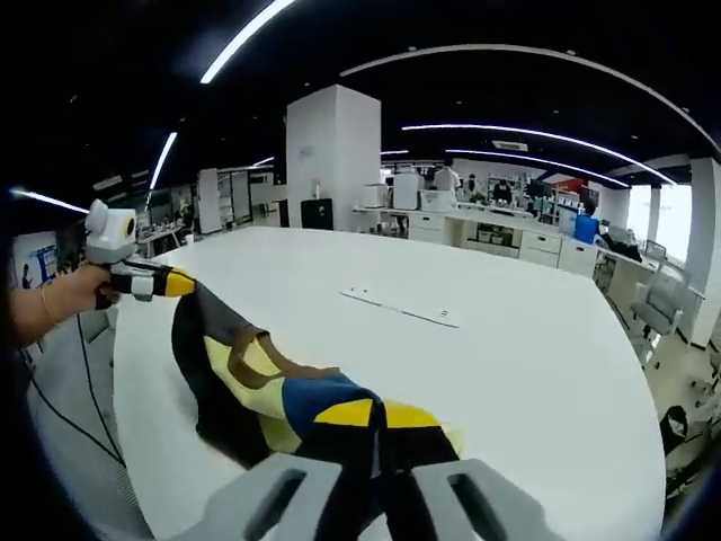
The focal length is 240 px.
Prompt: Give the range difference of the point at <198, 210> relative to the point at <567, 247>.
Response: ~2.84 meters

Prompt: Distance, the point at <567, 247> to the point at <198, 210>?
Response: ~6.75 meters

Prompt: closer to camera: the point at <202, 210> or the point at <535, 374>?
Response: The point at <535, 374>

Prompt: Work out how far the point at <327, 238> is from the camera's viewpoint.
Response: ~1.13 meters

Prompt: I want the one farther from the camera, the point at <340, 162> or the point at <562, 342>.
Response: The point at <340, 162>

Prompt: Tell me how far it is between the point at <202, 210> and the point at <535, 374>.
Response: ~6.40 meters

